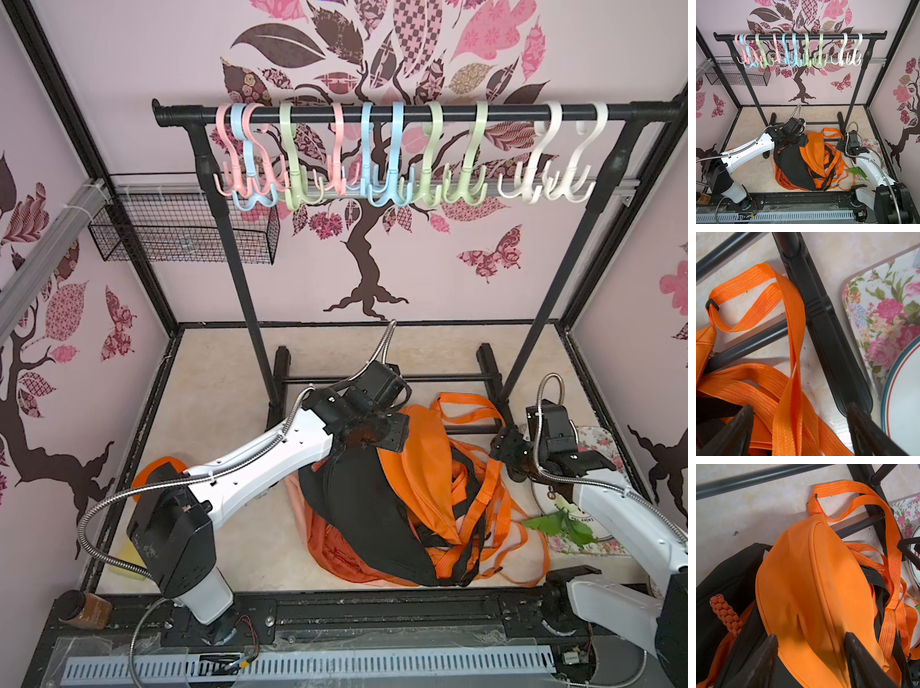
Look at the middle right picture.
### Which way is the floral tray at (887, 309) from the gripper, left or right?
right

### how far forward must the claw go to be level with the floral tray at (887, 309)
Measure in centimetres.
9.1

